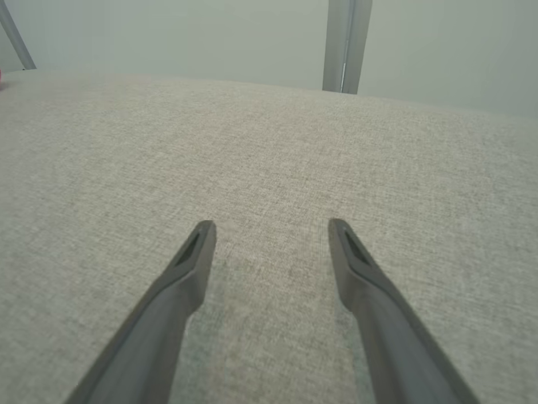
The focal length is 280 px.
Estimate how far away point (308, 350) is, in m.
0.09
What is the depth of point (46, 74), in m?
0.39
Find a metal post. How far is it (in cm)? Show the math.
Pixel: (347, 46)
Endpoints: (325, 42), (364, 47)
Apparent span = sqrt((364 - 325)^2 + (47 - 42)^2) = 39 px
Actual span ≈ 7.1 cm
Distance from the camera = focal length * actual span / apparent span = 280 * 7.1 / 39 = 51.0 cm
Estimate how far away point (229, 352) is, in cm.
9.3
